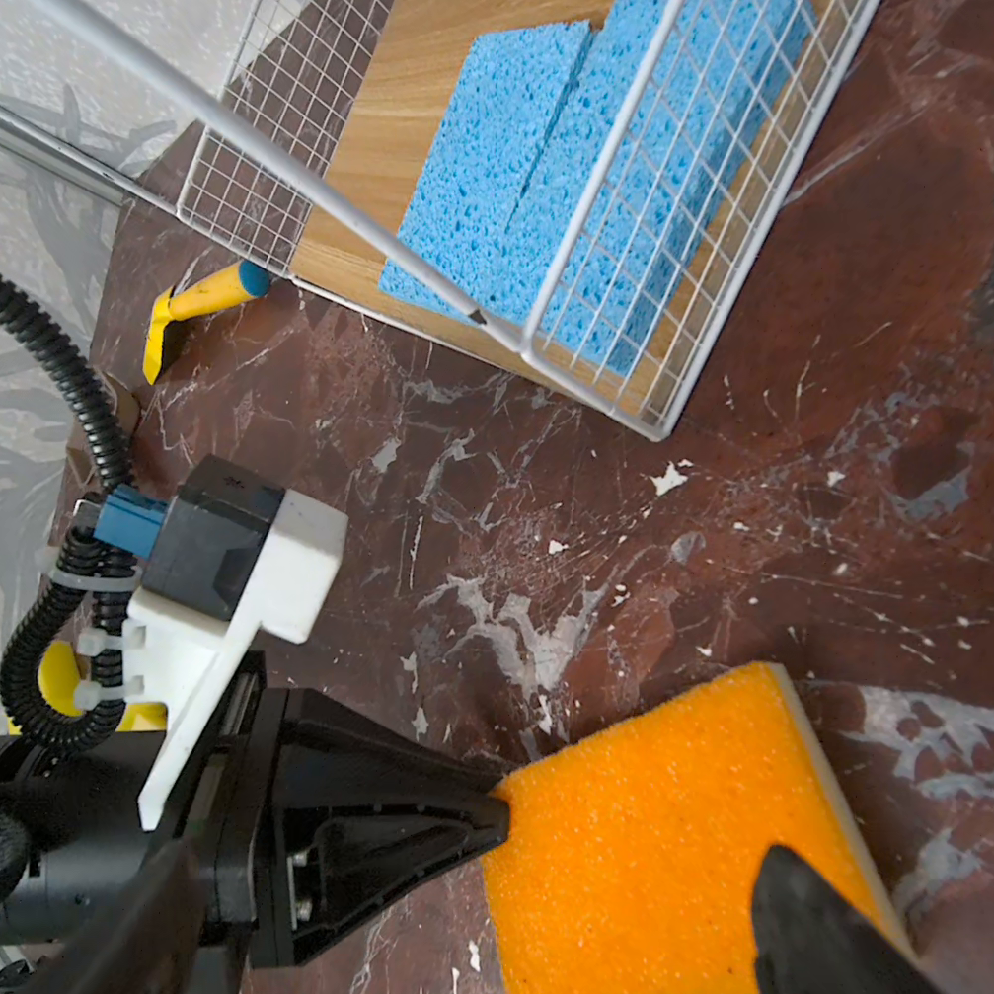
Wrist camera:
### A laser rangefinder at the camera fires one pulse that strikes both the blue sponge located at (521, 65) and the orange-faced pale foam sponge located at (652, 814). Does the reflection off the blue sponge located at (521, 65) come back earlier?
No

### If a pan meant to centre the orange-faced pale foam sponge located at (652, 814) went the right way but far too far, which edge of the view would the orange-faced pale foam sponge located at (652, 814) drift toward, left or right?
Left

